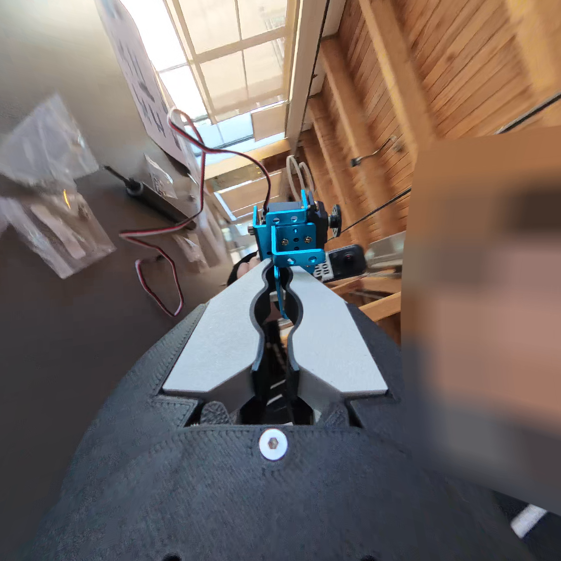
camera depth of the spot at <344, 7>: 332.4 centimeters.
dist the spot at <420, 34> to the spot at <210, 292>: 360.5 centimeters.
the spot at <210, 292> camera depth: 36.5 centimeters.
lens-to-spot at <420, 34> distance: 241.0 centimeters.
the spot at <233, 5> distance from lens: 311.0 centimeters.
